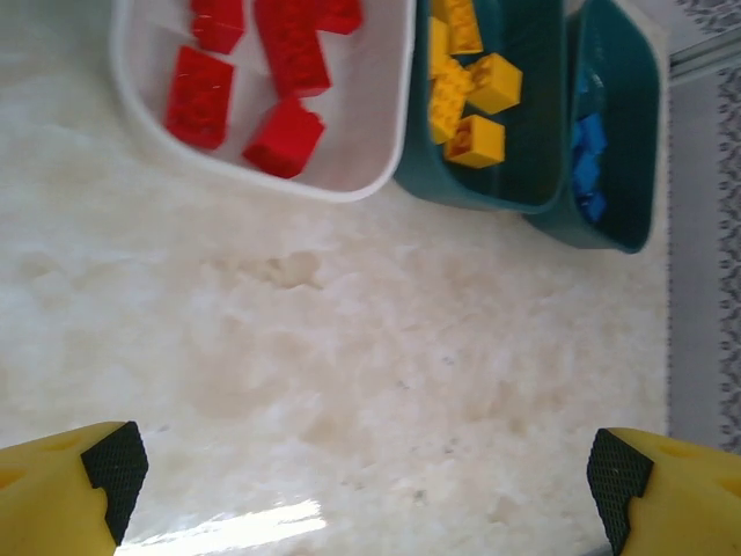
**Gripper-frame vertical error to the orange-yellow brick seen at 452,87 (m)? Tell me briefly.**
It's 0.052 m up in the gripper's frame.

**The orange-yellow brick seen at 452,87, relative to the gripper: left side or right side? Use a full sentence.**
Horizontally, the orange-yellow brick seen at 452,87 is offset from the gripper to the right.

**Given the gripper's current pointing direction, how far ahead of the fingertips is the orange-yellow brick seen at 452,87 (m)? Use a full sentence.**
The fingertips would come level with the orange-yellow brick seen at 452,87 after a forward move of 0.341 m.

